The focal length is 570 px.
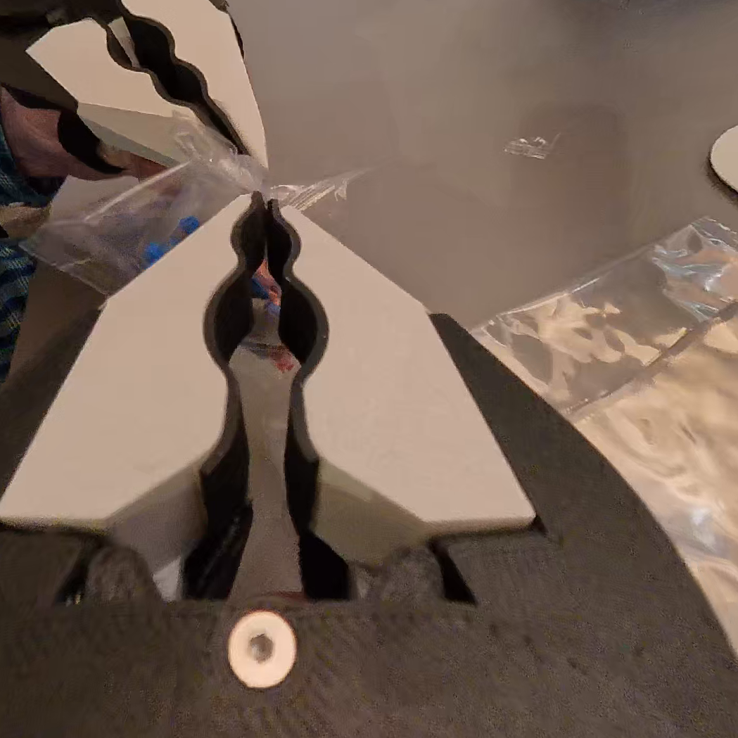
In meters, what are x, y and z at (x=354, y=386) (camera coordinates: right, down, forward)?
(-0.003, 0.002, 0.083)

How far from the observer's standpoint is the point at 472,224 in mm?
275

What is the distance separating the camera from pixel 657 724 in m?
0.057

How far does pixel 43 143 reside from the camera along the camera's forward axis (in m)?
0.253

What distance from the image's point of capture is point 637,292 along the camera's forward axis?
0.239m

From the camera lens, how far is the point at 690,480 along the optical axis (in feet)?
0.655

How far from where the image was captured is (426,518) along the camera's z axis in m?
0.071

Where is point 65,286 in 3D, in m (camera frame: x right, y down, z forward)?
(-0.180, -0.048, 0.305)

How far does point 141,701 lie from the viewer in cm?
5.0

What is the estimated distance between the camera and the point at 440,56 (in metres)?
0.361

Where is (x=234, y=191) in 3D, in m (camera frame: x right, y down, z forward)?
(-0.037, -0.049, 0.145)

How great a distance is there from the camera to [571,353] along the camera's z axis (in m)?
0.230
